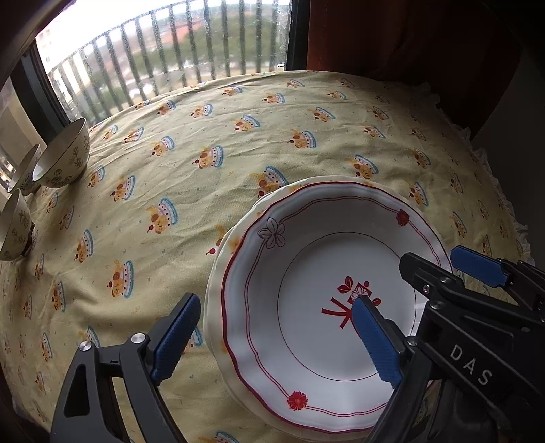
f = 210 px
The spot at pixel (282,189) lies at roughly 0.160 m from the camera.
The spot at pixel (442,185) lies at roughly 0.232 m from the camera.
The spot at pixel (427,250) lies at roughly 0.138 m from the camera.
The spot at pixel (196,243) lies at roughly 0.180 m from the camera.
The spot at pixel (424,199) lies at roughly 0.217 m from the camera.
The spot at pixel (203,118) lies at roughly 0.258 m from the camera.
